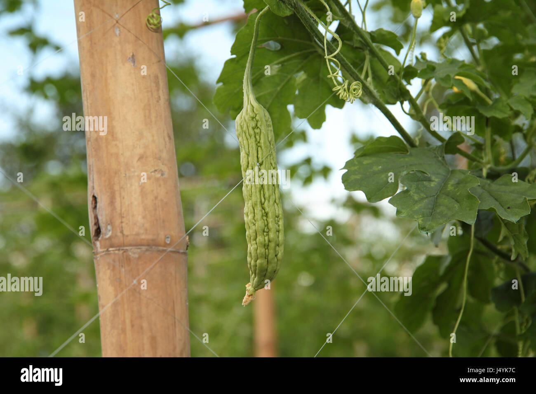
Which object has the greater depth, the bitter gourd at pixel (261,191) or the vine stem at pixel (464,290)? Reply in plain English. Checking the bitter gourd at pixel (261,191) against the vine stem at pixel (464,290), the farther from the camera turns out to be the vine stem.
How much does the bitter gourd at pixel (261,191) measure along its longest side? No need to be exact. Reply in plain English. At full length, the bitter gourd at pixel (261,191) measures close to 10 in.
What distance separates the vine leaf at pixel (419,180) from the camera? No need to be exact. Reply in plain English. The camera depth at the vine leaf at pixel (419,180) is 27 in.
